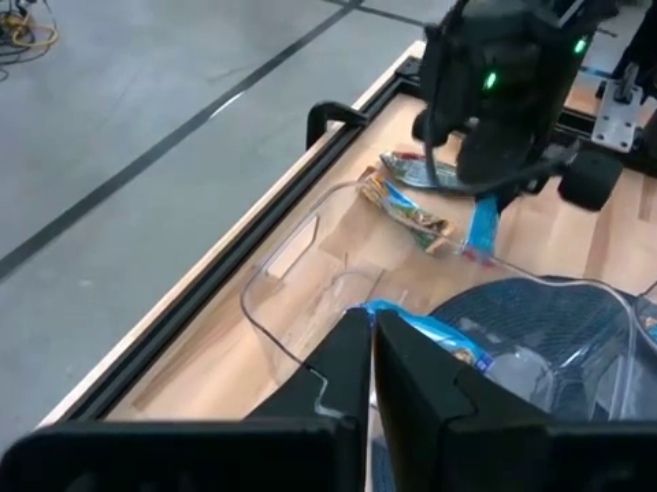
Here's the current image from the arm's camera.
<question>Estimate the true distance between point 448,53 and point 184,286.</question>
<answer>305 mm.</answer>
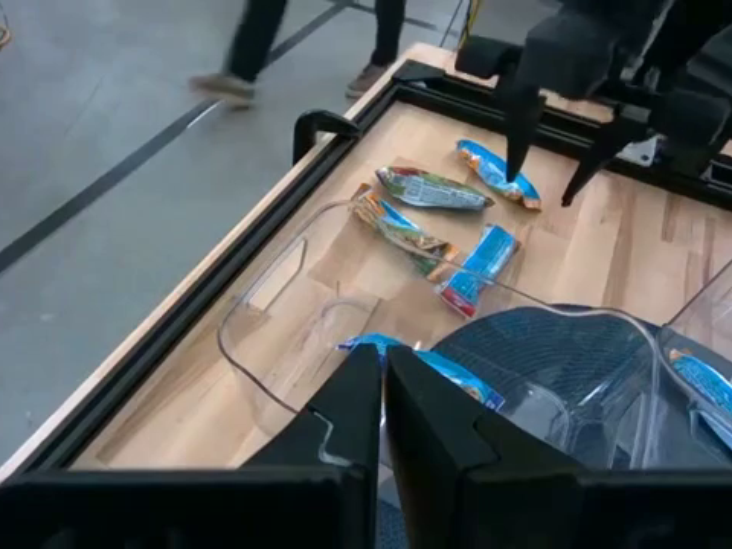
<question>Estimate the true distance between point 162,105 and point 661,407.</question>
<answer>2234 mm.</answer>
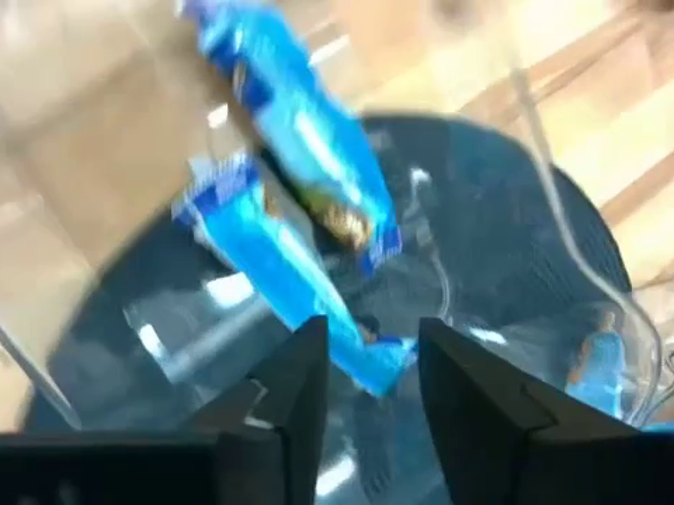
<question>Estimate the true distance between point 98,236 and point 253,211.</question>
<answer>66 mm.</answer>
